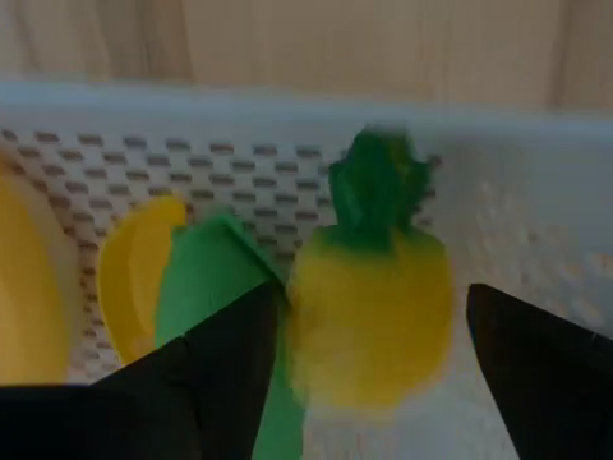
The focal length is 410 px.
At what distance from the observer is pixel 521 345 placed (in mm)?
78

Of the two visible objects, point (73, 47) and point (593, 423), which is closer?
point (593, 423)

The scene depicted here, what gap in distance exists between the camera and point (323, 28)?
12.5 cm

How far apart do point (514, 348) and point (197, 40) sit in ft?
0.40

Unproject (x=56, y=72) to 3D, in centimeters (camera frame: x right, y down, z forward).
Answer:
(-7.8, -5.0, 13.5)

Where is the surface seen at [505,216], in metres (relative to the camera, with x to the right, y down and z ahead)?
(0.071, -0.005, 0.143)

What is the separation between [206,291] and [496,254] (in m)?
0.10

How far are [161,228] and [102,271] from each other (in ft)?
0.07

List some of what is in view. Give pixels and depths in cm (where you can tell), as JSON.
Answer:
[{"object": "yellow-green toy fruit", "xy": [369, 300]}, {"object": "white perforated plastic tupperware", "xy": [589, 192], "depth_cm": 13.8}]

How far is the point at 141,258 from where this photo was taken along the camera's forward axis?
0.13m

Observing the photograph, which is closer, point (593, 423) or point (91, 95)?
point (593, 423)

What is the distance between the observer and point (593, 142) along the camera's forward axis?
132 mm

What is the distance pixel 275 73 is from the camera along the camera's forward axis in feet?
0.43

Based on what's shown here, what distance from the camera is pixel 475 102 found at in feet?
0.42

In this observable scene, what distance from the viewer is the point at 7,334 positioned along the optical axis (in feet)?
0.44

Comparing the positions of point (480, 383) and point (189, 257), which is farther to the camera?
point (480, 383)

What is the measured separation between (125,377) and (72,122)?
10.6 centimetres

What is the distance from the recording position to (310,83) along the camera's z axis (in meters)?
0.13
